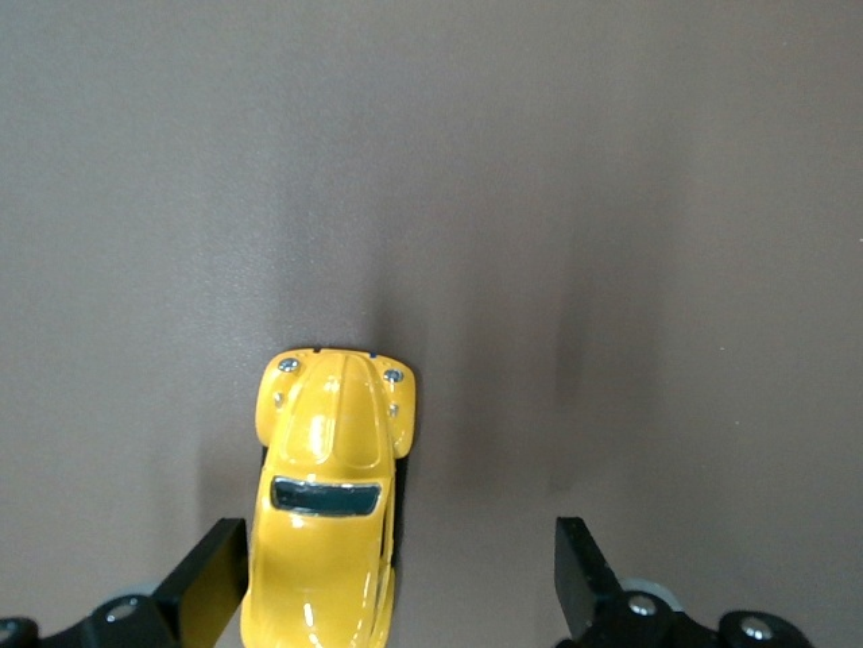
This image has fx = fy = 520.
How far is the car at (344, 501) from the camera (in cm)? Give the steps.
True size ≈ 3.9 cm
Opposite edges: (257, 495), (394, 505)
Size in pixels = √((394 - 257)² + (505 - 495)²) = 137 px
Depth = focal length · true size / size in pixels = 520 · 3.9 / 137 = 14.8 cm
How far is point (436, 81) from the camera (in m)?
0.17
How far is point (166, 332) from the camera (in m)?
0.17
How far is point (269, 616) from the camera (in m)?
0.14
